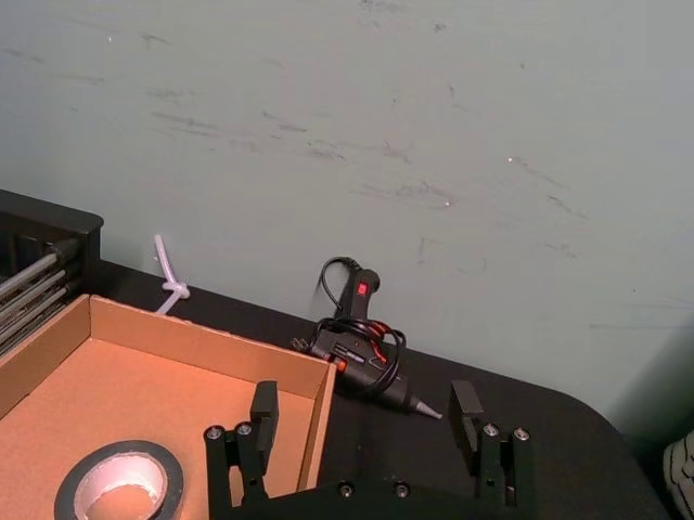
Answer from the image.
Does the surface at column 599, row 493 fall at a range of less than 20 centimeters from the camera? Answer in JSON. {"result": false}
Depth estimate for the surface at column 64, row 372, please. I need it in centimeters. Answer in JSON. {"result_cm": 30.4}
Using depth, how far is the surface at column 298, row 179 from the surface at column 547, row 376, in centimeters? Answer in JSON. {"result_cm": 32.4}
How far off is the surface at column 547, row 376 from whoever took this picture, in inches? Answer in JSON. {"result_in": 17.5}
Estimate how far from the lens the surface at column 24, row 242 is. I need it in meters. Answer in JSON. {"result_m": 0.322}
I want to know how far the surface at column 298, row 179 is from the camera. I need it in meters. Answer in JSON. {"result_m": 0.383}
